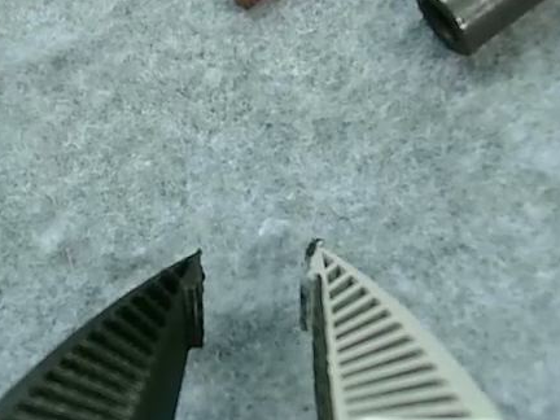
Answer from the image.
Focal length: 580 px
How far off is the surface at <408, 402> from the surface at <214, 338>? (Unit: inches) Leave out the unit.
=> 2.4
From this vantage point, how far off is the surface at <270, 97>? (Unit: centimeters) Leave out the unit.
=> 13.8
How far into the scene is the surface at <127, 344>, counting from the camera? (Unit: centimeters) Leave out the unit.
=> 10.1
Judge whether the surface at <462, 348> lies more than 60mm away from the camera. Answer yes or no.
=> Yes
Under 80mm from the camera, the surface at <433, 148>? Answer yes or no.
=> No
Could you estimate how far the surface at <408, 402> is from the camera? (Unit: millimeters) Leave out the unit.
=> 88
